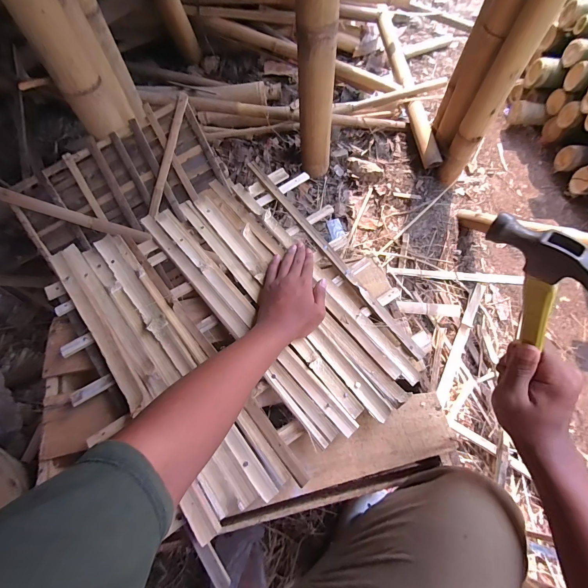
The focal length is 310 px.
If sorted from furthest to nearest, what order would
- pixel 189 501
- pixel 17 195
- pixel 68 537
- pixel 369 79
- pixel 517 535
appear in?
pixel 369 79 > pixel 17 195 > pixel 189 501 > pixel 517 535 > pixel 68 537

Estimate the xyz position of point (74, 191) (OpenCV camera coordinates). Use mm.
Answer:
(-548, -256, 777)

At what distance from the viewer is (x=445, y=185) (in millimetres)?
1072

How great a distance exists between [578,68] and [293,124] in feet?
3.300

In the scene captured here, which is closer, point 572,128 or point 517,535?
point 517,535

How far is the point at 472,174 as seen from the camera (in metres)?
1.176

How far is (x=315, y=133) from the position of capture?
98.0cm

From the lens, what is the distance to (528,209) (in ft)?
3.707

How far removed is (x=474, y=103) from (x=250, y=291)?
0.865 metres

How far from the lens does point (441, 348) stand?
862 mm

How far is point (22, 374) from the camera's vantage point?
0.783 metres

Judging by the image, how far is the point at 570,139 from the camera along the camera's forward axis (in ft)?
3.801

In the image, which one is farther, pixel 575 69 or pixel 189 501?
pixel 575 69

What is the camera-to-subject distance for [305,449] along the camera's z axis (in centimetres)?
45.1

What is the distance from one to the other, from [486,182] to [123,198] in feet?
4.012

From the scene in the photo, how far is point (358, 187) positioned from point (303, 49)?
44.5 cm

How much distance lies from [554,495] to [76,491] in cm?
41.6

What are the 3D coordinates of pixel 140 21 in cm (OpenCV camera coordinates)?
(-56.9, -101.3, 116.0)

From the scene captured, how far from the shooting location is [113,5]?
3.465ft

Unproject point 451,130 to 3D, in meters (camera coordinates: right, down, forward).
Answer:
(0.510, -0.527, 1.007)

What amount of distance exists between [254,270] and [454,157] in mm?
847

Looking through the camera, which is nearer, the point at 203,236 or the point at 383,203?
the point at 203,236

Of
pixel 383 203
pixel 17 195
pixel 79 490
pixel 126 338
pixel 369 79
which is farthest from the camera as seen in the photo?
pixel 369 79
